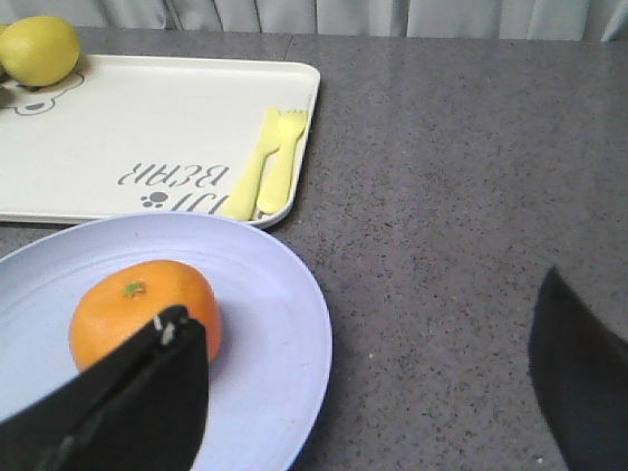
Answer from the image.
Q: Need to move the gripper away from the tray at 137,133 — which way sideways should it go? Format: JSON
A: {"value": "right"}
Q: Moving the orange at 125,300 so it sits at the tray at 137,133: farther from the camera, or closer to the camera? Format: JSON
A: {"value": "farther"}
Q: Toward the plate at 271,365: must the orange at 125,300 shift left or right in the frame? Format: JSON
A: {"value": "right"}
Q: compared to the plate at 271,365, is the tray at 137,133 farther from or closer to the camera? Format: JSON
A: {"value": "farther"}
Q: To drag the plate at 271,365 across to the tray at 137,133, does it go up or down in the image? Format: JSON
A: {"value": "up"}
